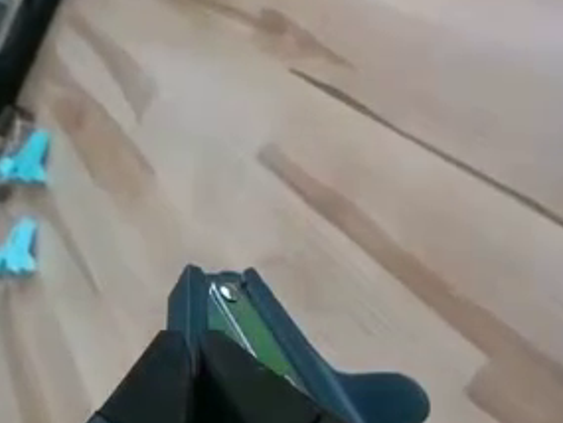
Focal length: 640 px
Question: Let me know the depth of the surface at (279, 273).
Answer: I'd say 0.289 meters.

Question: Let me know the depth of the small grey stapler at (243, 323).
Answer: I'd say 0.130 meters.

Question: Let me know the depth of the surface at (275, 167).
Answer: I'd say 0.314 meters.

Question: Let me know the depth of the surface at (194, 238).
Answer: I'd say 0.345 meters.

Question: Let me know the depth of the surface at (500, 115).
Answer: I'd say 0.238 meters.

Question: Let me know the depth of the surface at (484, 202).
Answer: I'd say 0.231 meters.

